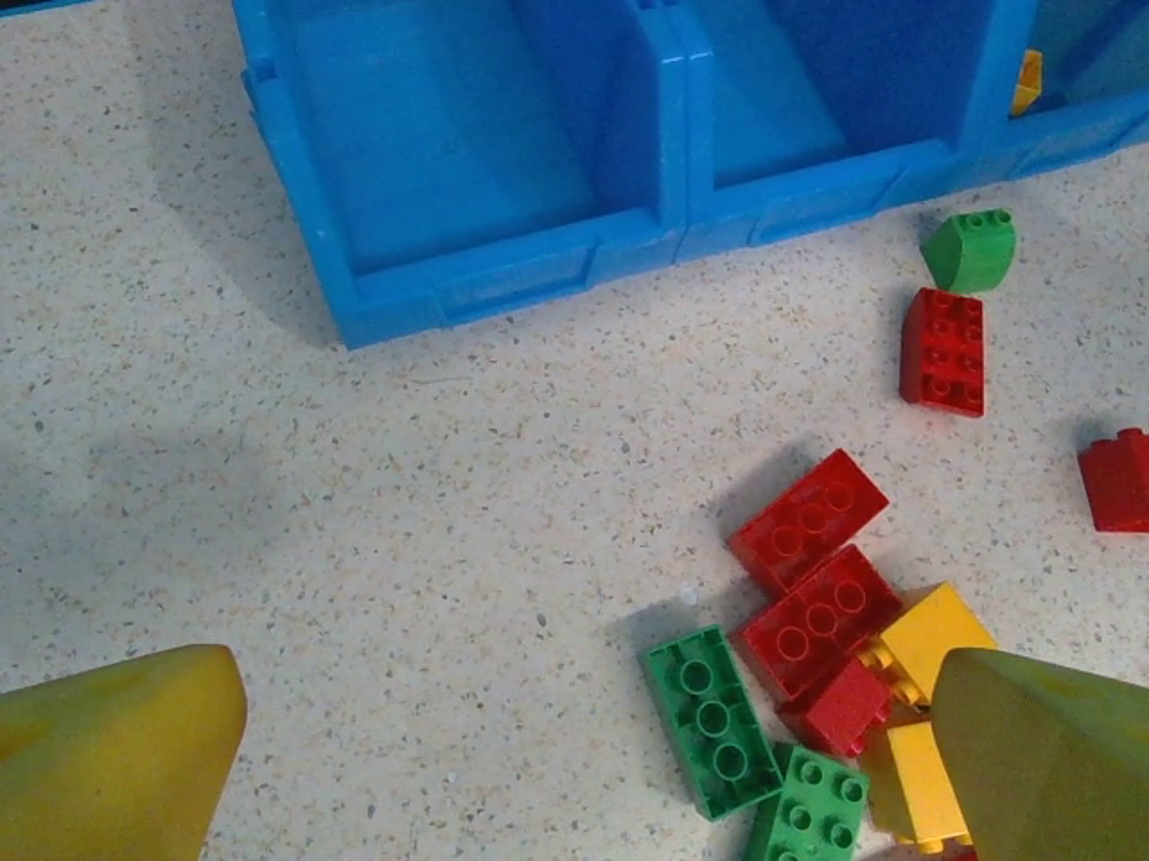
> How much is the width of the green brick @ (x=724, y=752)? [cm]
3.4 centimeters
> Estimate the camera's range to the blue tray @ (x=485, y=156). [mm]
367 millimeters
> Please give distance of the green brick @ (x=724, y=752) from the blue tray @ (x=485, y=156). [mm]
304 millimeters
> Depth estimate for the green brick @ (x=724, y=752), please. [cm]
26.7 centimeters
